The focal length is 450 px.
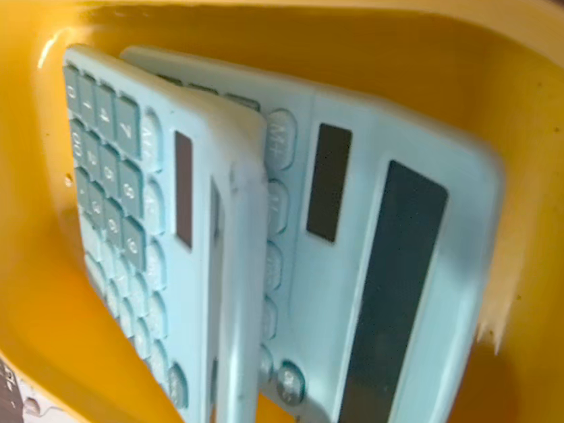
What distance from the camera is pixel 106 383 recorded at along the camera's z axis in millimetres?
192

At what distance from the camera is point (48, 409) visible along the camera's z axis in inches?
11.68

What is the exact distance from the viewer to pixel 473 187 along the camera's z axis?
0.10 meters

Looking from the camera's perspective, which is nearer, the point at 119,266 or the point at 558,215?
the point at 558,215

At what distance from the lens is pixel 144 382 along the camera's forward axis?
19.2 centimetres

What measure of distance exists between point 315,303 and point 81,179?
110 millimetres

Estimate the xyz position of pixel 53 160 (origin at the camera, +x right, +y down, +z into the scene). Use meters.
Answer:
(-0.117, -0.024, 0.215)

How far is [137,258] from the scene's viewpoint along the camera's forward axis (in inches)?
6.26

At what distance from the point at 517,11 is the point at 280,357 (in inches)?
5.10

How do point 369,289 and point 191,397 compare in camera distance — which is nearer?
point 369,289

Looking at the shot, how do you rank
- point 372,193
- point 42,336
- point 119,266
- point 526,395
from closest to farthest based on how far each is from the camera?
point 372,193 → point 526,395 → point 119,266 → point 42,336

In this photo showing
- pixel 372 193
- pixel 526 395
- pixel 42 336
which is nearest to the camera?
pixel 372 193

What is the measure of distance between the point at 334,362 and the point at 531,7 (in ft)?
0.37

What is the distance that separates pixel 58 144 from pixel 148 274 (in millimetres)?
101

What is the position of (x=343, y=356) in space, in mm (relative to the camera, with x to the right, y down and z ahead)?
(18, 42, 149)

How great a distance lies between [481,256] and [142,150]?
93mm

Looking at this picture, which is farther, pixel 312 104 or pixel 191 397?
pixel 191 397

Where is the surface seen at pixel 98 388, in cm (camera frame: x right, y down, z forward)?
(-8.1, 7.3, 19.0)

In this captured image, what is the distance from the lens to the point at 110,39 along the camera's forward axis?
7.05 inches

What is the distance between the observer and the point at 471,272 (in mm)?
107

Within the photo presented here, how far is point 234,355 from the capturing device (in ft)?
0.34

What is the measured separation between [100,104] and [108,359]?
11.3 cm

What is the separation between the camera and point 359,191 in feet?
0.42
